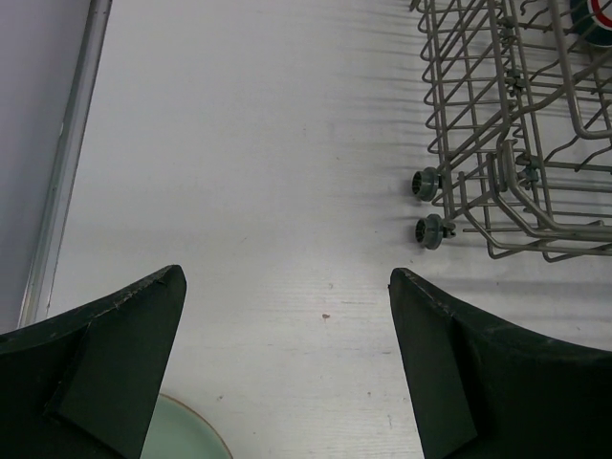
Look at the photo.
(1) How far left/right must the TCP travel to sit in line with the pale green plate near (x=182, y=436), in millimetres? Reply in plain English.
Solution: About 92mm left, I think.
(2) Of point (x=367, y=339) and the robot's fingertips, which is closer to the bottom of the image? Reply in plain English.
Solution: Point (x=367, y=339) is nearer the bottom of the image than the robot's fingertips.
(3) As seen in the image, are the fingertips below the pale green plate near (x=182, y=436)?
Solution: No.
